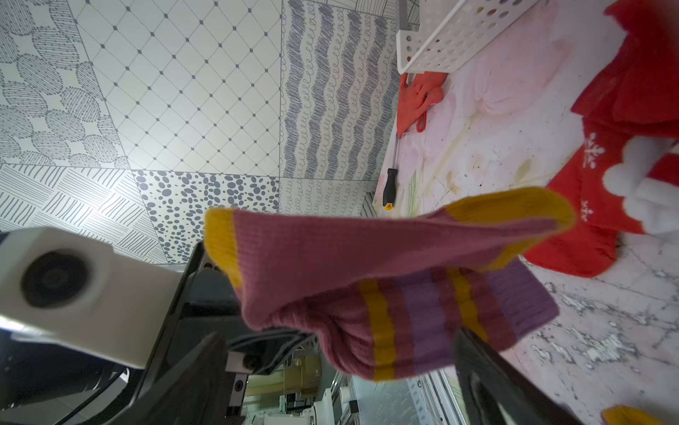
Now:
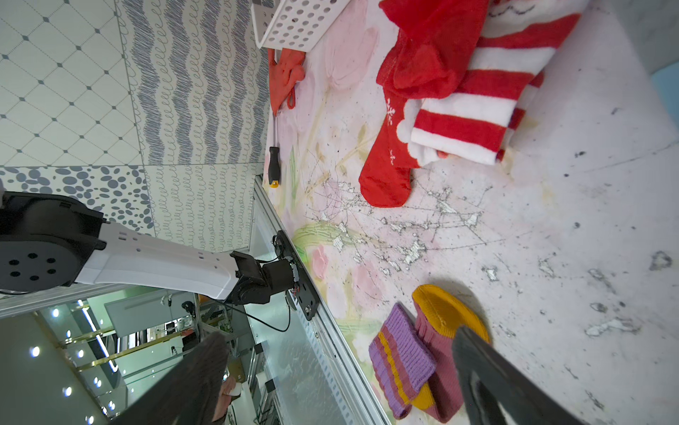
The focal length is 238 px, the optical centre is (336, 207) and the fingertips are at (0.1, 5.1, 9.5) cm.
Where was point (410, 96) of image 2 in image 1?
[641, 133]
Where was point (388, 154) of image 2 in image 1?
[577, 206]
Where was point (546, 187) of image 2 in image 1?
out of view
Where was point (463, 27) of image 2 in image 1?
out of view
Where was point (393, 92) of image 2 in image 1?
[605, 124]
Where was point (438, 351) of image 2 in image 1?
out of view
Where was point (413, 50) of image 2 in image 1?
[668, 69]
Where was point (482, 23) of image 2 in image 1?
out of view
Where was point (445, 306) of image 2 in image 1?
out of view
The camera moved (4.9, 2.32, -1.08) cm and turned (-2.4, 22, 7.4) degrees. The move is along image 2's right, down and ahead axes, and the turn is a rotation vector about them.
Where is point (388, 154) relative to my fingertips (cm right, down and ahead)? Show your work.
Same point in image 1: (577, 206)
Lens distortion: small
With the camera's turn undone = (577, 206) rotated by (2.4, -22, -7.4) degrees = (437, 179)
Parallax in x = 437 - 388 = 49 px
Pixels from centre = 437 - 336 = 101 px
Depth = (focal length * move right - pixels from centre * move ahead) / parallax = (238 * 4.9 - 101 * (-1.08)) / 49 = (1166.2 - (-109.08)) / 49 = 1275.28 / 49 = 26.0 cm
Right of the camera: about 5.7 cm
Down from the camera: about -5.4 cm
From the fingertips = (right, down, depth) - fingertips = (5.7, -5.4, 26.0) - (0.1, 5.1, 9.5) = (5.6, -10.5, 16.5) cm
Between the fingers? no
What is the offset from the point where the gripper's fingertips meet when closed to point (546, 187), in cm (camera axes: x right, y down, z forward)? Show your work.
Same point in image 1: out of view, so can't triangulate
Estimated depth: about 16.6 cm
Right of the camera: about 14.8 cm
Down from the camera: about -1.3 cm
From the fingertips = (right, down, depth) - fingertips = (14.8, -1.3, 16.6) - (0.1, 5.1, 9.5) = (14.7, -6.4, 7.1) cm
Between the fingers? no
